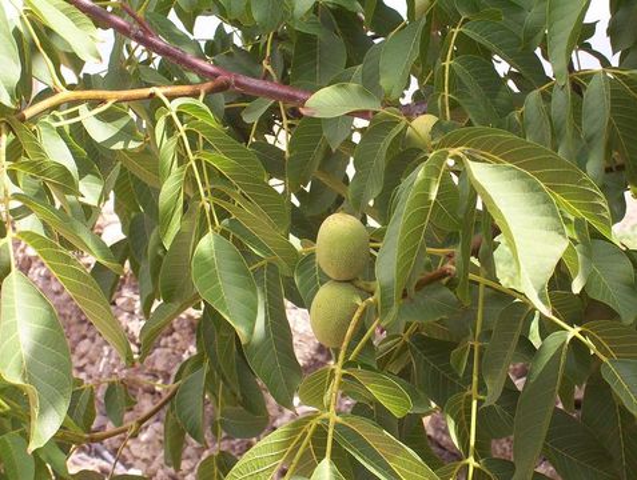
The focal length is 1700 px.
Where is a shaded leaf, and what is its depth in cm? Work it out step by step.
Location: (80, 290)
Endpoints: (27, 231), (131, 360)
Apparent size = sqrt((131 - 27)^2 + (360 - 231)^2) = 166 px
Real size: about 11.2 cm
Distance from the camera = focal length * real size / apparent size = 1700 * 11.2 / 166 = 114.7 cm
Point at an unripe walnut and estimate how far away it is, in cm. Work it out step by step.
Location: (342, 247)
Endpoints: (341, 214), (343, 279)
Apparent size = sqrt((343 - 341)^2 + (279 - 214)^2) = 65 px
Real size: about 4.8 cm
Distance from the camera = focal length * real size / apparent size = 1700 * 4.8 / 65 = 125.5 cm
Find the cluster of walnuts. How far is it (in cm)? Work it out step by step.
Location: (341, 272)
Endpoints: (329, 346), (346, 214)
Apparent size = sqrt((346 - 329)^2 + (346 - 214)^2) = 133 px
Real size: about 9.8 cm
Distance from the camera = focal length * real size / apparent size = 1700 * 9.8 / 133 = 125.3 cm
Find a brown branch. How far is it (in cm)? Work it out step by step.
Location: (123, 96)
Endpoints: (16, 115), (227, 83)
Apparent size = sqrt((227 - 16)^2 + (115 - 83)^2) = 213 px
Real size: about 16.2 cm
Distance from the camera = focal length * real size / apparent size = 1700 * 16.2 / 213 = 129.3 cm
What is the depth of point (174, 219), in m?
1.241
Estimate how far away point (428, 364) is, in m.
1.434
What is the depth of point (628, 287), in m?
1.284
